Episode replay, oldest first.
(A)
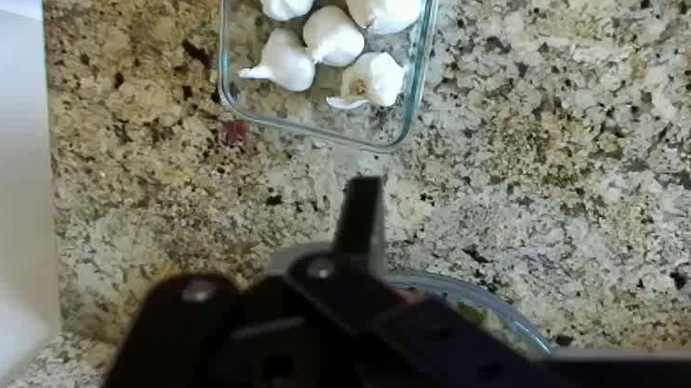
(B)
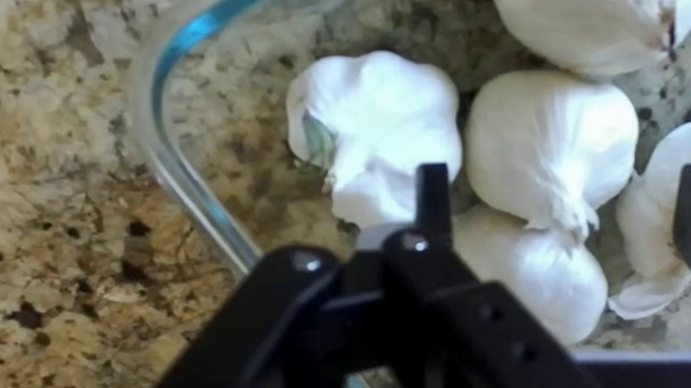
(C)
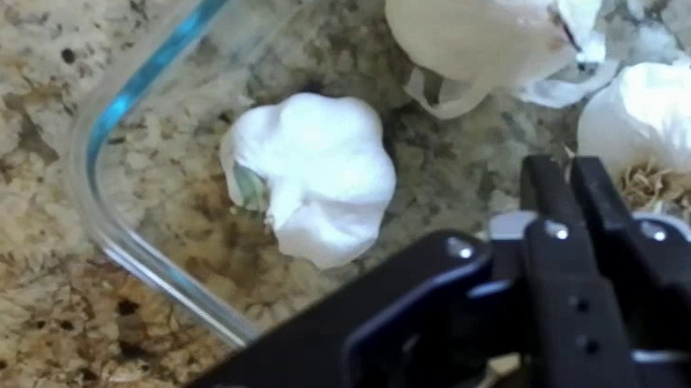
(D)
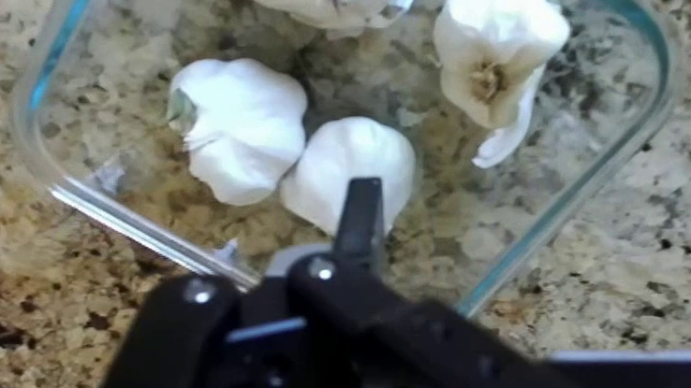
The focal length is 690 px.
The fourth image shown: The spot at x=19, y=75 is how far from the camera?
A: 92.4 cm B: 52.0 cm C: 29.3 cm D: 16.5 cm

C

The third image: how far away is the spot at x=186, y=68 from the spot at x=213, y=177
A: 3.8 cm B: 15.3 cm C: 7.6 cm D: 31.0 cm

A

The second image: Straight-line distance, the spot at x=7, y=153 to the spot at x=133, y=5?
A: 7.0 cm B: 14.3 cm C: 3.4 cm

A

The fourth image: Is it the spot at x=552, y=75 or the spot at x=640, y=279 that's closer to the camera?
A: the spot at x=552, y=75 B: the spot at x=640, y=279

A

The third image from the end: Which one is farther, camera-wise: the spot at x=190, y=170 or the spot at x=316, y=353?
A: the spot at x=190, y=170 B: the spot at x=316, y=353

A

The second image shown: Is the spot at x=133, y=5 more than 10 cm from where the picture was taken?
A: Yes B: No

A

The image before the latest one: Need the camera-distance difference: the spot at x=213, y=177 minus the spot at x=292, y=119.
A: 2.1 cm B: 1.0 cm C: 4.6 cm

C

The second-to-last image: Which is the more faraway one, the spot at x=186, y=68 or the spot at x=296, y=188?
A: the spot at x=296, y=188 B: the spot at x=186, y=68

B

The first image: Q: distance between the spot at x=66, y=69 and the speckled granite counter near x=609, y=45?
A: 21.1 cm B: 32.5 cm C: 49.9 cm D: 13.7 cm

C

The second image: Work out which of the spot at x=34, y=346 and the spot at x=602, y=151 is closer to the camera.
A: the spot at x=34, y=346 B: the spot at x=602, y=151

B

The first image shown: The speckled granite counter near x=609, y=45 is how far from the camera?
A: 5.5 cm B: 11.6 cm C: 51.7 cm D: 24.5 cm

C

